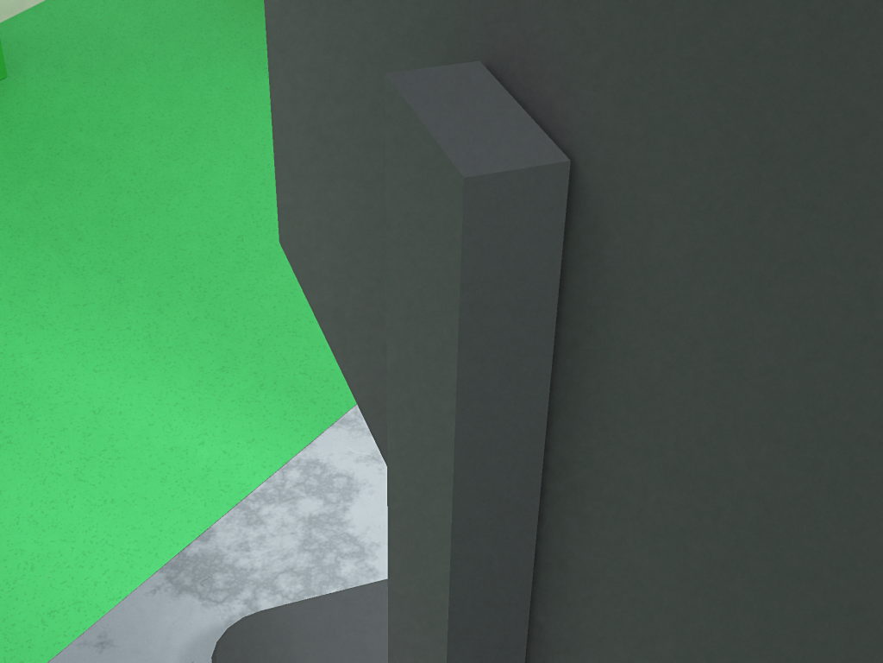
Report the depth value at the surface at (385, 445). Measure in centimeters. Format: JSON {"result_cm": 50.1}
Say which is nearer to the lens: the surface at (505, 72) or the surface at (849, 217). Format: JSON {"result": "surface at (849, 217)"}
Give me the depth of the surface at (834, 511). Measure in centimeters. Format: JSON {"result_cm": 20.8}
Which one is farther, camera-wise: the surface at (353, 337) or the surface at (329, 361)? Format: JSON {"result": "surface at (329, 361)"}
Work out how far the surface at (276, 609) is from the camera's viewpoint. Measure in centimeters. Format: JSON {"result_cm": 52.5}
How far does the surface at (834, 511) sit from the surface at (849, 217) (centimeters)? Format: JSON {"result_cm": 5.0}
